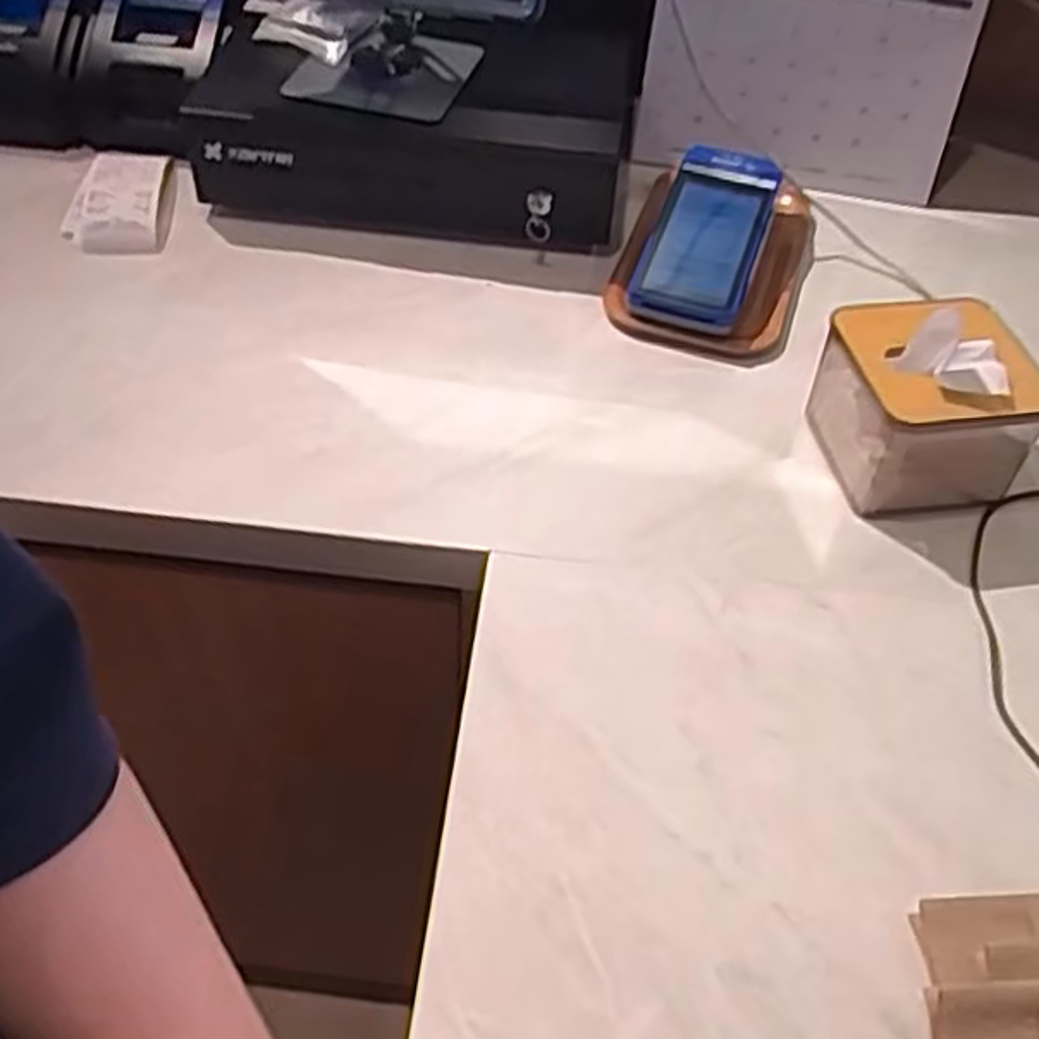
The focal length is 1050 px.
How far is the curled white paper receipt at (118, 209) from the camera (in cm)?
86.2
